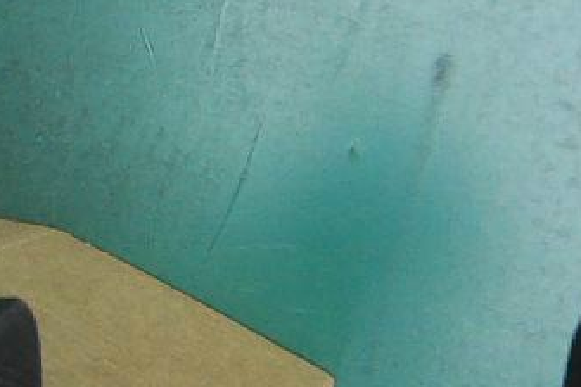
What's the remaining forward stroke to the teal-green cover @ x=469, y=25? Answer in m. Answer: 0.159 m
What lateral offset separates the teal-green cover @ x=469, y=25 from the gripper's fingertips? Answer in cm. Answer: Right 5.3 cm
